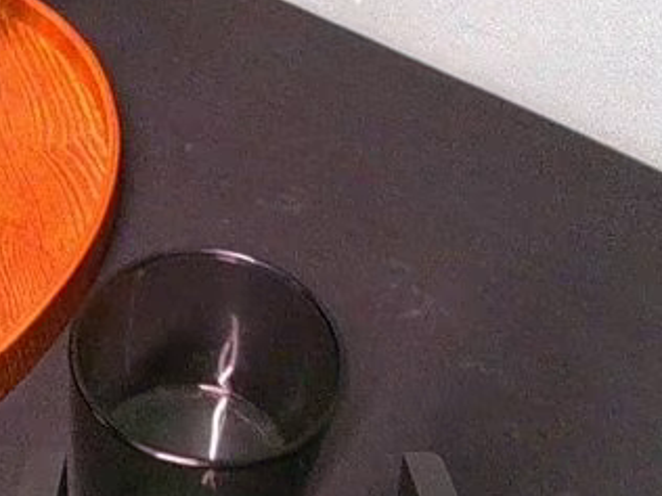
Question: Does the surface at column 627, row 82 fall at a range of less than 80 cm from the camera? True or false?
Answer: True

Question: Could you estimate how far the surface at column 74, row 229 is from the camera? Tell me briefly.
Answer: Looks like 28.4 cm.

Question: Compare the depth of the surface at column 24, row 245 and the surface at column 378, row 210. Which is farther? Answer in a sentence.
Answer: The more distant is the surface at column 378, row 210.

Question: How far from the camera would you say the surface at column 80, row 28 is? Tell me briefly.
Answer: 39.0 cm or so.

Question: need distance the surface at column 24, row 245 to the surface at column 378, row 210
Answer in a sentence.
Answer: It comes to 13.4 cm.

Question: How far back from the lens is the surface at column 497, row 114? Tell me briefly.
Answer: Approximately 38.8 cm.

